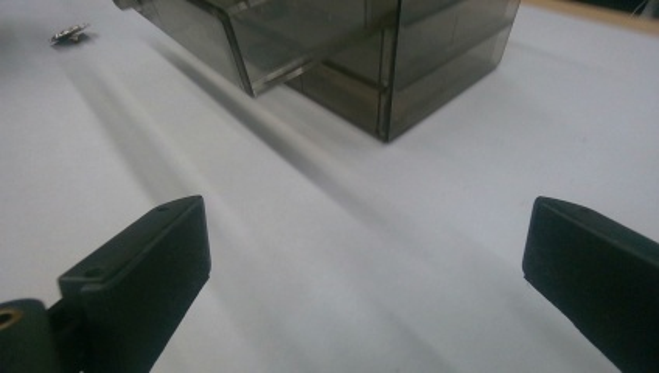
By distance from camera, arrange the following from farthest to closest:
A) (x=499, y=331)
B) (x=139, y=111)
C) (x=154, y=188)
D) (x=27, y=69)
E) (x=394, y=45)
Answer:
(x=27, y=69) → (x=139, y=111) → (x=154, y=188) → (x=394, y=45) → (x=499, y=331)

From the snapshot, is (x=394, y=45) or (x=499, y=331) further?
(x=394, y=45)

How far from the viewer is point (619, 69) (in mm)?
261

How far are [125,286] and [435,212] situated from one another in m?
0.142

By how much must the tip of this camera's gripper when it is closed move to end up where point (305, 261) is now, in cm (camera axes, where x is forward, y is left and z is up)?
(4.0, 1.9, -2.8)

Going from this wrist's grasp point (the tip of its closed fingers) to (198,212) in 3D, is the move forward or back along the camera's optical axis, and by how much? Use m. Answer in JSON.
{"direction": "back", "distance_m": 0.029}

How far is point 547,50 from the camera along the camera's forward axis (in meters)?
0.285

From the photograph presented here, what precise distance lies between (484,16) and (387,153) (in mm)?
104

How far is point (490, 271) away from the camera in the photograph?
0.146m

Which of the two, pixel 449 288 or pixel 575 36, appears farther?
pixel 575 36

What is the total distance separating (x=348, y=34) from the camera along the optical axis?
14.2 cm

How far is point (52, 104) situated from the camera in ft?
0.826

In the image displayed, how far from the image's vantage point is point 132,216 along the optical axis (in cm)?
17.3

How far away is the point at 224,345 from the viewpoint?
0.128m

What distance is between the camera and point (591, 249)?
0.066 m

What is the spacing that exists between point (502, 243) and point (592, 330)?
92mm

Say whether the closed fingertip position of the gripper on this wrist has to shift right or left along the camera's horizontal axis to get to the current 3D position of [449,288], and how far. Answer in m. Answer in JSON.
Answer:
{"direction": "right", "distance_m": 0.042}

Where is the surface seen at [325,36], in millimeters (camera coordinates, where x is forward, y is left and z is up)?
(133, 1, 59)

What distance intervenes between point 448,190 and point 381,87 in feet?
0.215

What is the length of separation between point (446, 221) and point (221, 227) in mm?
111

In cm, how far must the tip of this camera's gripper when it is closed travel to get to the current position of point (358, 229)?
5.3

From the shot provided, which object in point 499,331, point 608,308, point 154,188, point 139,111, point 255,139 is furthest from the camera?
point 139,111

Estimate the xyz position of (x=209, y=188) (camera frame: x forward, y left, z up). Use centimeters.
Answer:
(18.5, 6.6, -0.1)

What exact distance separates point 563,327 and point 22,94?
1.244ft

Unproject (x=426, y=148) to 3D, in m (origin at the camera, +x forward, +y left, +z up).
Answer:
(0.202, -0.058, 0.023)

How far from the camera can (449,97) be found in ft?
0.759
